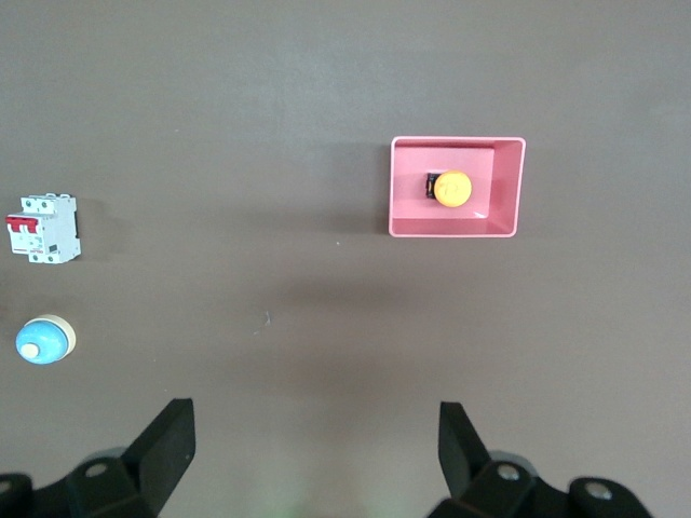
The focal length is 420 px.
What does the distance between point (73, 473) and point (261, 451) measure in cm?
56.6

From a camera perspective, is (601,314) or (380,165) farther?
(601,314)

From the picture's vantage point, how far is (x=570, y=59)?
0.489m

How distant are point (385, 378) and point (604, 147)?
0.413 metres

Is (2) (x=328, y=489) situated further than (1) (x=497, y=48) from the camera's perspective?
Yes

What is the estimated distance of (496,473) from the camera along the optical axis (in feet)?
0.343

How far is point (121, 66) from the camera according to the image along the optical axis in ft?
1.574

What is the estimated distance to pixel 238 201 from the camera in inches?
20.57

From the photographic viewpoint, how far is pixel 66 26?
1.536 feet

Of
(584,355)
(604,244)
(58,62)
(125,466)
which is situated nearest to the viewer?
(125,466)

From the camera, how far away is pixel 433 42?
18.92 inches

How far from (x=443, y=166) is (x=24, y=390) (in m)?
0.650

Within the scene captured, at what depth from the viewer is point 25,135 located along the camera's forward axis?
0.496 meters

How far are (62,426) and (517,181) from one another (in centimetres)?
69.9

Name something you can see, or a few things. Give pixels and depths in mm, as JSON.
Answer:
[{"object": "pink bin", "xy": [509, 183], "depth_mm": 479}]

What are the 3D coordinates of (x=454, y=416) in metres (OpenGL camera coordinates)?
(0.034, -0.050, -0.134)

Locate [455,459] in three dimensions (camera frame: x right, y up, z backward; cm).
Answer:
(3.2, -6.0, -12.6)

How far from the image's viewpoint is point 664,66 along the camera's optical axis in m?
0.493
